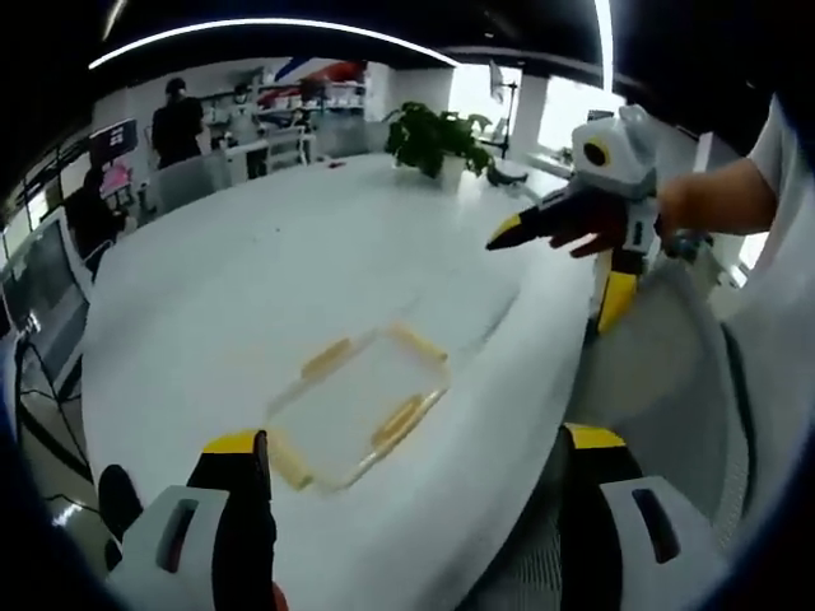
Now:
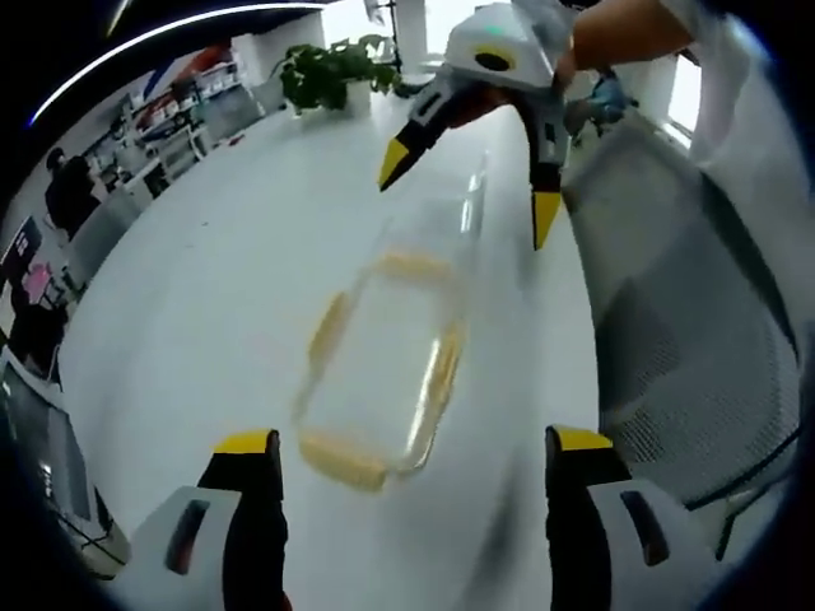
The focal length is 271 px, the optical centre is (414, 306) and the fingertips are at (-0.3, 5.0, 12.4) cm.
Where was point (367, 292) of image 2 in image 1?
[372, 346]
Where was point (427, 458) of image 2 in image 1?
[347, 486]
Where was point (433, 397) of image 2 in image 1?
[374, 446]
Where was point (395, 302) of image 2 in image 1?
[387, 364]
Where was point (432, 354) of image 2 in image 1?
[388, 416]
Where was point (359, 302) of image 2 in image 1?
[362, 351]
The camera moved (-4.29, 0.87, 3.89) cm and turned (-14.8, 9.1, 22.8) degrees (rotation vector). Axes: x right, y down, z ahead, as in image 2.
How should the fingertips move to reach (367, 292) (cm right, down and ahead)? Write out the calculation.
Same point in image 1: (372, 346)
Lens distortion: small
Without the rotation = (372, 346) rotated by (14.8, -9.1, -22.8) degrees = (334, 300)
Shift in x = 334 - 367 = -33 px
Pixels from centre = 334 - 414 = -80 px
Depth = (focal length * move right - pixels from centre * move ahead) / shift = (271 * (-4.29) - (-80) * 3.89) / (-33) = (-1162.59 - (-311.2)) / (-33) = -851.39 / (-33) = 25.8 cm
Right of the camera = (x - centre x) * depth / focal length = (367 - 414) * 25.8 / 271 = -4.5 cm
Down from the camera = (y - centre y) * depth / focal length = (292 - 306) * 25.8 / 271 = -1.3 cm
From the fingertips = (right, down, depth) - fingertips = (-4.5, -1.3, 25.8) - (-0.3, 5.0, 12.4) = (-4.2, -6.3, 13.4) cm
If I closed now, would that point be between the fingertips? no
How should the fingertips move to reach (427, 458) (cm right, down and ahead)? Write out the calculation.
Same point in image 1: (347, 486)
Lens distortion: large, but it mostly cancels out here
Without the rotation = (347, 486) rotated by (14.8, -9.1, -22.8) degrees = (368, 421)
Shift in x = 368 - 427 = -59 px
Pixels from centre = 368 - 414 = -46 px
Depth = (focal length * move right - pixels from centre * move ahead) / shift = (271 * (-4.29) - (-46) * 3.89) / (-59) = (-1162.59 - (-178.94)) / (-59) = -983.65 / (-59) = 16.7 cm
Right of the camera: about 0.9 cm
Down from the camera: about 10.6 cm
From the fingertips = (right, down, depth) - fingertips = (0.9, 10.6, 16.7) - (-0.3, 5.0, 12.4) = (1.2, 5.6, 4.3) cm
If I closed now, would that point be between the fingertips? no
